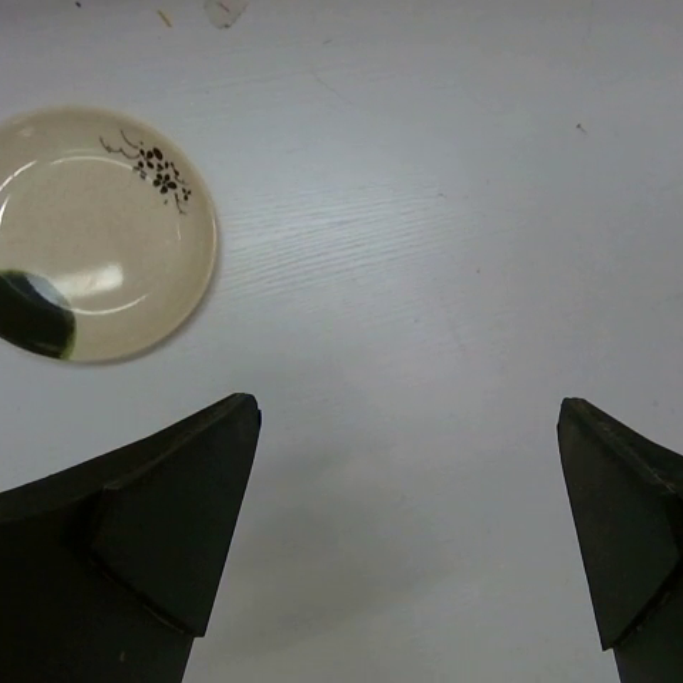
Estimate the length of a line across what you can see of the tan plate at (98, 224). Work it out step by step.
Physical size ≈ 15.1 cm
Opposite edges: (98, 110), (98, 360)
Size in pixels = 360 - 110 = 250 px
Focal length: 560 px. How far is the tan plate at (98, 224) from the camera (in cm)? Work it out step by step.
Depth = focal length × physical size / size in pixels = 560 × 15.1 / 250 = 33.8 cm
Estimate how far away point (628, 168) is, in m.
0.438
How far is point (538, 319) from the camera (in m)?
0.418
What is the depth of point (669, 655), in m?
0.082
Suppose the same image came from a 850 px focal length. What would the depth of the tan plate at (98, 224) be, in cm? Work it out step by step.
Depth = focal length × physical size / size in pixels = 850 × 15.1 / 250 = 51.3 cm
